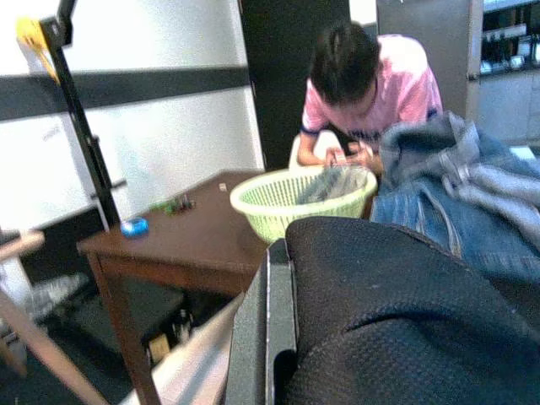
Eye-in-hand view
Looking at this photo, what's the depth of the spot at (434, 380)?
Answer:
About 2.5 inches.
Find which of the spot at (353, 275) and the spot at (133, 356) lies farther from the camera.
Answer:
The spot at (133, 356).
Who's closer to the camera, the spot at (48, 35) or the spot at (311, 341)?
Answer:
The spot at (311, 341).
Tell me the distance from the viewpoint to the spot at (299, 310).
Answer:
About 2.8 inches.
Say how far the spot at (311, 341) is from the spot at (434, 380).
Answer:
About 0.9 inches.
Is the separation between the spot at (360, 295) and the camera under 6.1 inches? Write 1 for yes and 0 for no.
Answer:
1
